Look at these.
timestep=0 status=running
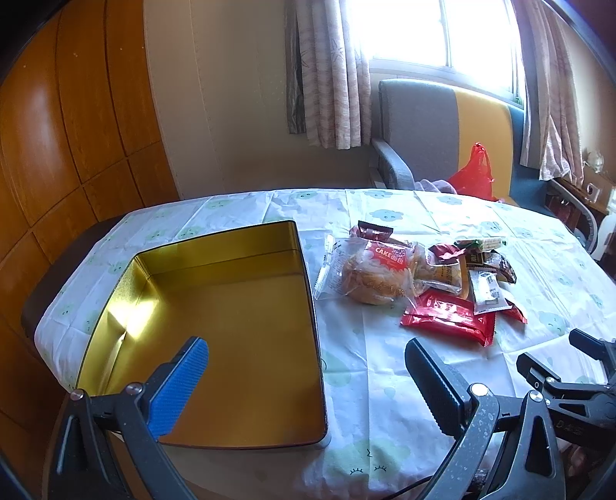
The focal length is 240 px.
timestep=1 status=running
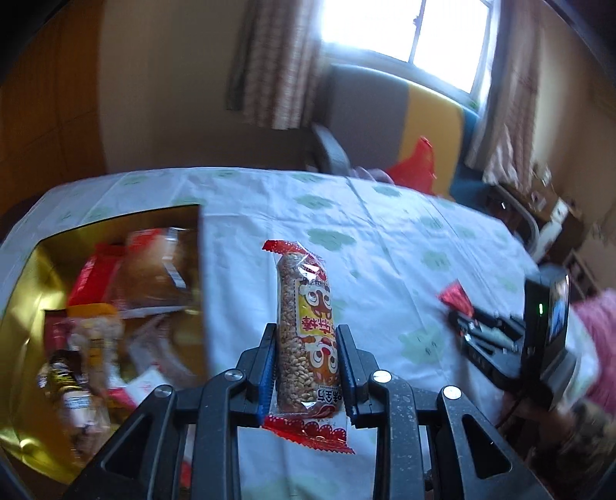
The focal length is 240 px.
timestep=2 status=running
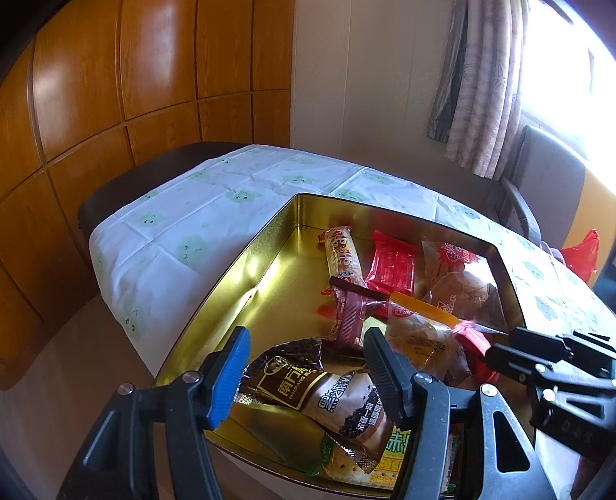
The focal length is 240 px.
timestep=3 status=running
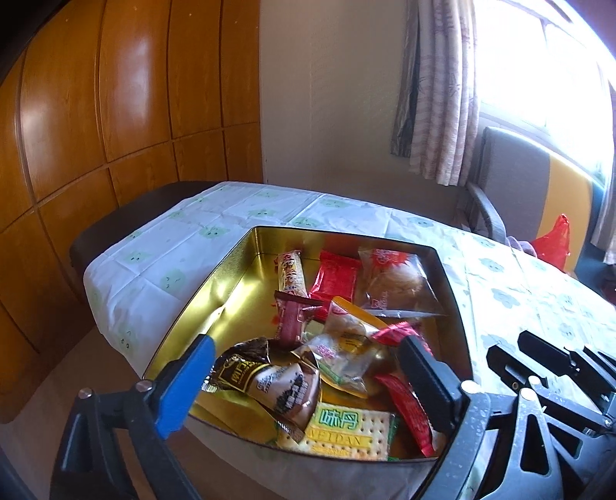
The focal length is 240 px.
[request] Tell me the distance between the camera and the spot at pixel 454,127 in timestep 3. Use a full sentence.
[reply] The range from the camera to the spot at pixel 454,127 in timestep 3 is 75.8cm.
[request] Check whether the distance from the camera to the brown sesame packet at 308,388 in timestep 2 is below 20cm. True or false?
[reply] true
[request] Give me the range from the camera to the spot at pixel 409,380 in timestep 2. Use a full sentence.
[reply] The depth at the spot at pixel 409,380 in timestep 2 is 6.9cm.
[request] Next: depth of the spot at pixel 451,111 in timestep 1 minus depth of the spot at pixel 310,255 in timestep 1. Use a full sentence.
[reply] How much farther the spot at pixel 451,111 in timestep 1 is than the spot at pixel 310,255 in timestep 1 from the camera: 73.8cm.
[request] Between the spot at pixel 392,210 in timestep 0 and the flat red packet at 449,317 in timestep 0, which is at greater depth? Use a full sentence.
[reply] Between the flat red packet at 449,317 in timestep 0 and the spot at pixel 392,210 in timestep 0, the one that lies farther from the camera is the spot at pixel 392,210 in timestep 0.
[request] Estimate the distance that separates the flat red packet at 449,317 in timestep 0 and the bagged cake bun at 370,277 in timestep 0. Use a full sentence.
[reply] The distance from the flat red packet at 449,317 in timestep 0 to the bagged cake bun at 370,277 in timestep 0 is 10.4cm.
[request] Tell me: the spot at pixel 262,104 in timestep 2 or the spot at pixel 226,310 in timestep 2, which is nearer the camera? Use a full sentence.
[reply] Between the spot at pixel 262,104 in timestep 2 and the spot at pixel 226,310 in timestep 2, the one more in the foreground is the spot at pixel 226,310 in timestep 2.
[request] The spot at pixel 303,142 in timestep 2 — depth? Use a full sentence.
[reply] The camera is separated from the spot at pixel 303,142 in timestep 2 by 154.5cm.
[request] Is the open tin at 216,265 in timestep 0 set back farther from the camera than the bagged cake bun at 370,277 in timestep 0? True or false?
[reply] true
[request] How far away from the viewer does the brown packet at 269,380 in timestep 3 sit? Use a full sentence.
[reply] From where the picture was taken, the brown packet at 269,380 in timestep 3 is about 16.8cm away.
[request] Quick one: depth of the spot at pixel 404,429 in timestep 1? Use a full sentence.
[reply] Relative to the camera, the spot at pixel 404,429 in timestep 1 sits at a depth of 5.1cm.
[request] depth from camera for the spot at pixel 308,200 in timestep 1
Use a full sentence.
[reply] From where the picture was taken, the spot at pixel 308,200 in timestep 1 is about 39.2cm away.
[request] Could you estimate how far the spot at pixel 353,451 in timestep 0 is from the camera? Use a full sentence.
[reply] The z-distance from the camera to the spot at pixel 353,451 in timestep 0 is 15.0cm.
